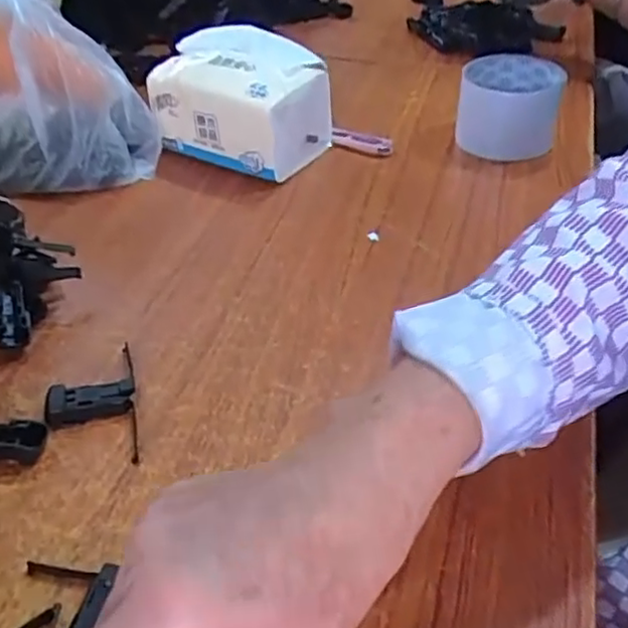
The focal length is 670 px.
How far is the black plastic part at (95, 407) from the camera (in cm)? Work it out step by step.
Endpoints: (131, 356), (132, 462)
Actual span ≈ 5.9 cm
Span in pixels = √((132 − 131)² + (462 − 356)²) = 106 px
Depth = focal length × actual span / span in pixels = 670 × 5.9 / 106 = 37.3 cm
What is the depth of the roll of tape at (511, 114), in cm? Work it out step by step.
Endpoints: (457, 107), (559, 107)
Actual span ≈ 9.0 cm
Span in pixels = 559 − 457 = 102 px
Depth = focal length × actual span / span in pixels = 670 × 9.0 / 102 = 59.1 cm
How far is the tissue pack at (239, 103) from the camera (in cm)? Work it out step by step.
Endpoints: (148, 101), (331, 101)
Actual span ≈ 16.0 cm
Span in pixels = 331 − 148 = 183 px
Depth = focal length × actual span / span in pixels = 670 × 16.0 / 183 = 58.6 cm
